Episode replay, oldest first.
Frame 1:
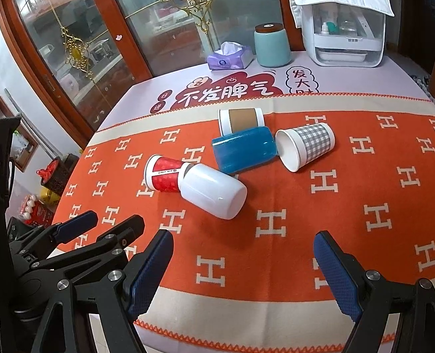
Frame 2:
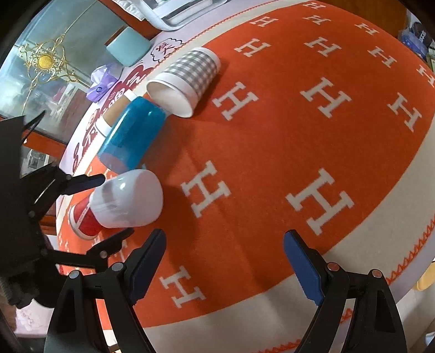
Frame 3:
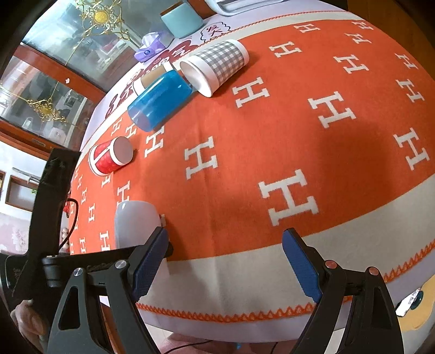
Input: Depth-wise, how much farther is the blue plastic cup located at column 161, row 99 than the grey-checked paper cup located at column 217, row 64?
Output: 1.7 inches
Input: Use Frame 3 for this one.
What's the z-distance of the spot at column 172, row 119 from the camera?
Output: 10.0 inches
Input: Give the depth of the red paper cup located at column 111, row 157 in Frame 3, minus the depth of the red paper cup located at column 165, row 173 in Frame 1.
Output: -4.4 inches
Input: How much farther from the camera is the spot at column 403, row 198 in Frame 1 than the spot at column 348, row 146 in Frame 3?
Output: 4.0 inches
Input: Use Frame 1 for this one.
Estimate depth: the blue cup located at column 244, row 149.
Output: 13.3 inches
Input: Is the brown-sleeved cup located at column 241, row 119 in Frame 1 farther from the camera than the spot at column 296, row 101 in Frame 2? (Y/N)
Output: Y
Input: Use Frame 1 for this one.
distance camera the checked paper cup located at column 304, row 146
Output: 11.4 inches
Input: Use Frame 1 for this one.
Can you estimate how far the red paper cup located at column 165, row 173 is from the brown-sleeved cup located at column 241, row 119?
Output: 6.8 inches
